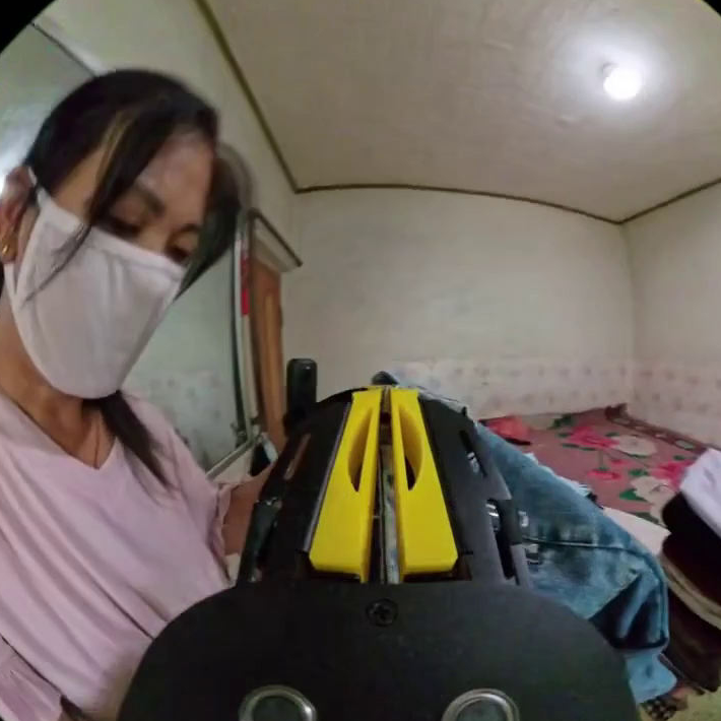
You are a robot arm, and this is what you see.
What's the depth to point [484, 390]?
2254 millimeters from the camera.
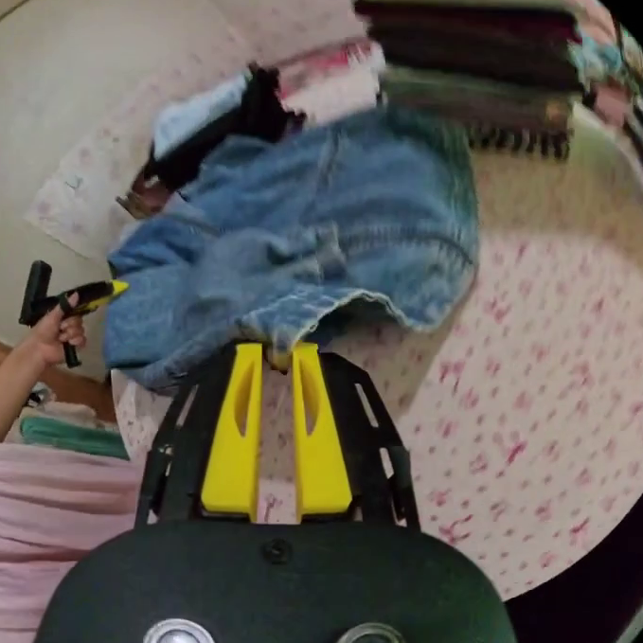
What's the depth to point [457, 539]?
175 millimeters from the camera.
